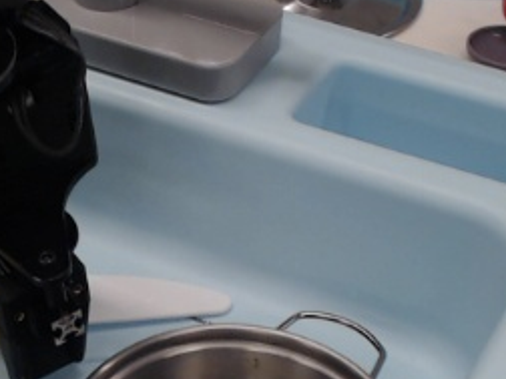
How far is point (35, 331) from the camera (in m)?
0.370
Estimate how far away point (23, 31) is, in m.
0.343
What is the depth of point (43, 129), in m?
0.354
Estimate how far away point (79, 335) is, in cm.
39.0
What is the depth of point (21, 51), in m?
0.338
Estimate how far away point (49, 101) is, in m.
0.348
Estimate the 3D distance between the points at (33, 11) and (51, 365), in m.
0.115
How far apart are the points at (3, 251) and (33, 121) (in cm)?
3.8
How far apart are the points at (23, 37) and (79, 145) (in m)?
0.039
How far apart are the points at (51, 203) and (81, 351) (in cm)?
5.8
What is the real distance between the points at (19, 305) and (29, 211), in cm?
2.8
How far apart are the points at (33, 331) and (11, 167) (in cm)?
5.0
